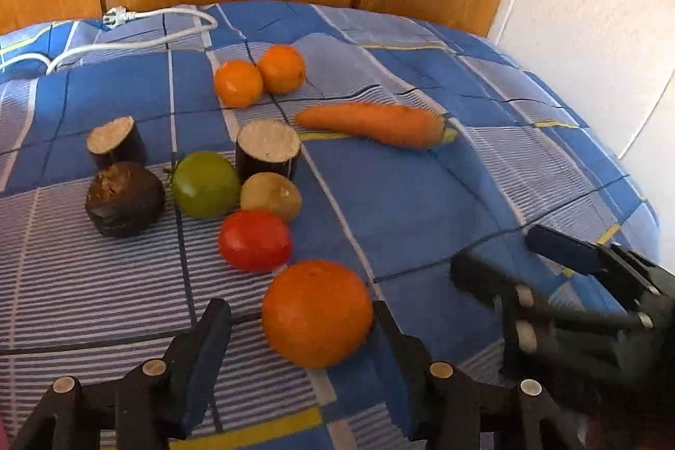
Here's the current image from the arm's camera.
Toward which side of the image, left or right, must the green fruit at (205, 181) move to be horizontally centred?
right

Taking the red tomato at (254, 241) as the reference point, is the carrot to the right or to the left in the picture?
right

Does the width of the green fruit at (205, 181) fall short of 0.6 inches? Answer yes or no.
no

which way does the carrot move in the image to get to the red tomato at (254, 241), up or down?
down

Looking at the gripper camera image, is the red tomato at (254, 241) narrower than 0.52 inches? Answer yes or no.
no

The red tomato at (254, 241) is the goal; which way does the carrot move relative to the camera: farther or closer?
closer

